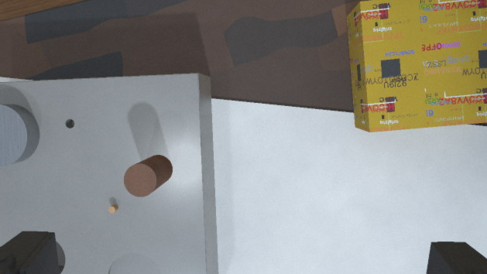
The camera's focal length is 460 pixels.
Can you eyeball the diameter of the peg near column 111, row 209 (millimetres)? 4 mm
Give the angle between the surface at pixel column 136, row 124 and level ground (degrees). 0°
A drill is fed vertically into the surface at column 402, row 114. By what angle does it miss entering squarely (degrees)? 0°
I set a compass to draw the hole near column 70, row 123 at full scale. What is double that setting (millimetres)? 6 mm
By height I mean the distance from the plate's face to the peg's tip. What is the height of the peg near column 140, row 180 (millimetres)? 40 mm
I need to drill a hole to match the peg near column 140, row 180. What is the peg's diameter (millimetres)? 18 mm
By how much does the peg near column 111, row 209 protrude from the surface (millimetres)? 6 mm
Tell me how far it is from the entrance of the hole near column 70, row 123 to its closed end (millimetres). 10 mm
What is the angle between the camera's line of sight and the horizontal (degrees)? 84°
